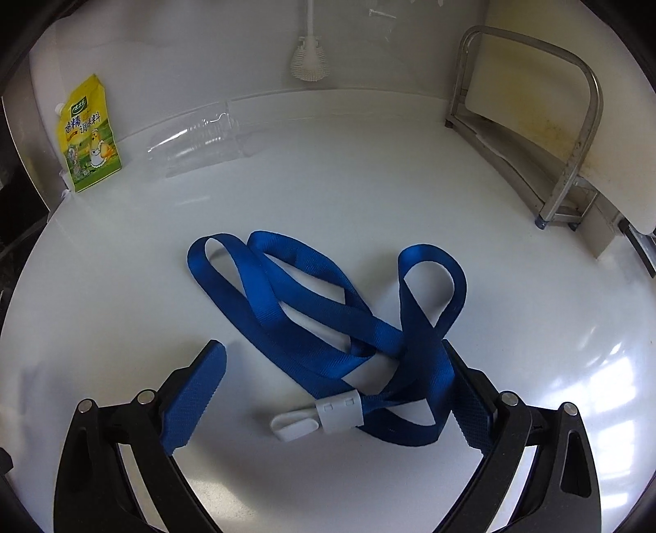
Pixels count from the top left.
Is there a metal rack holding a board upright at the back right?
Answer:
Yes, a metal rack stands at the back right with a pale board in it.
How far off is pixel (474, 264) from whoever took this picture?
Answer:
~0.146 m
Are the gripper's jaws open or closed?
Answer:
Open
Quick one: depth of the counter seen at (513, 328)?
Answer:
~0.120 m
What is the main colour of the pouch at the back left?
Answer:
Yellow and green
What's the spatial distance between the tangled blue lanyard seen at (328, 312) and the counter seen at (513, 328)?
Answer:
~0.111 m
Which one is farther, camera-wise: pixel (535, 204) or the tangled blue lanyard seen at (328, 312)?
Answer:
pixel (535, 204)
